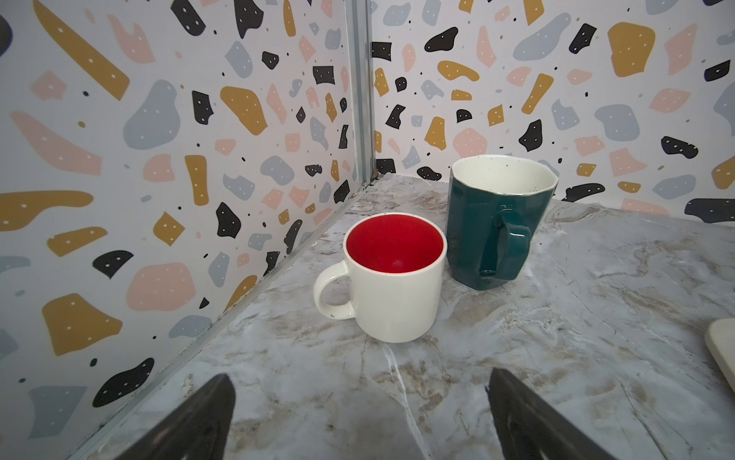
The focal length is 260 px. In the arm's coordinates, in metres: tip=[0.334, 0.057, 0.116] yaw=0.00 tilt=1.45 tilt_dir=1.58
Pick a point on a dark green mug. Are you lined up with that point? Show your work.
Dark green mug: at (481, 251)
Where the gripper would land if lowered straight down: below the picture
Gap right in the picture ≈ 0.104 m
Gap up in the picture ≈ 0.135 m
Picture right, in the arm's axes = (cos(yaw), sin(yaw)) = (cos(0.00), sin(0.00)) = (1.000, 0.000)
Picture up, in the arm's axes = (-sin(yaw), cos(yaw)) = (0.000, 1.000)
Move = gap right × picture right + gap up × picture up = 0.104 × (1.000, 0.000) + 0.135 × (0.000, 1.000) = (0.104, 0.135) m
Goal = tip + move = (0.334, 0.057) + (0.104, 0.135) = (0.438, 0.192) m
Length of the move = √(0.104² + 0.135²) = 0.170 m
Lined up (within 0.02 m)? 0.170 ≥ 0.02, so no
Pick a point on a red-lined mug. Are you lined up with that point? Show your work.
Red-lined mug: at (394, 246)
Where the gripper would land if lowered straight down: below the picture
Gap right in the picture ≈ 0.028 m
Gap up in the picture ≈ 0.155 m
Picture right, in the arm's axes = (cos(yaw), sin(yaw)) = (cos(0.00), sin(0.00)) = (1.000, 0.000)
Picture up, in the arm's axes = (-sin(yaw), cos(yaw)) = (0.000, 1.000)
Move = gap right × picture right + gap up × picture up = 0.028 × (1.000, 0.000) + 0.155 × (0.000, 1.000) = (0.028, 0.155) m
Goal = tip + move = (0.334, 0.057) + (0.028, 0.155) = (0.362, 0.212) m
Length of the move = √(0.028² + 0.155²) = 0.158 m
Lined up (within 0.02 m)? 0.158 ≥ 0.02, so no
